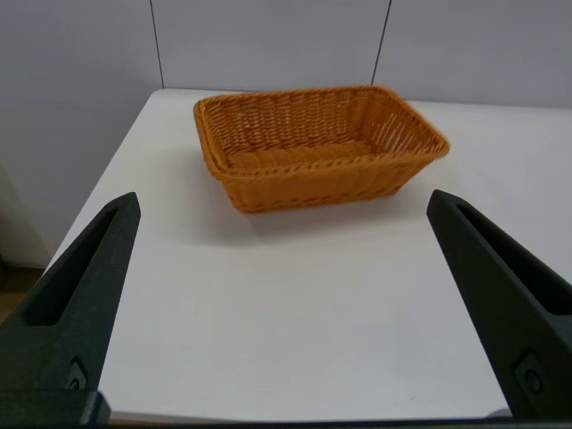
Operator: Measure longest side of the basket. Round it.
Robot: 12 inches
